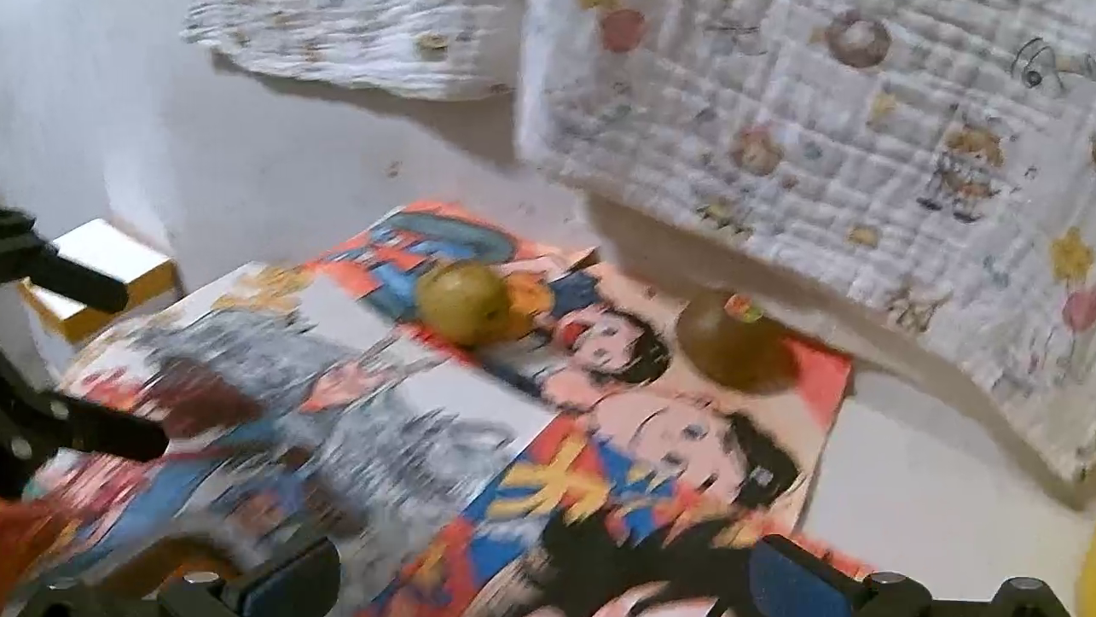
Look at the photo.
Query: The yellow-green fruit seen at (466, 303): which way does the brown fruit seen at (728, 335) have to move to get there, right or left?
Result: Left.
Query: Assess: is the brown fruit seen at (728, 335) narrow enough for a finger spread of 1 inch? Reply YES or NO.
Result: NO.
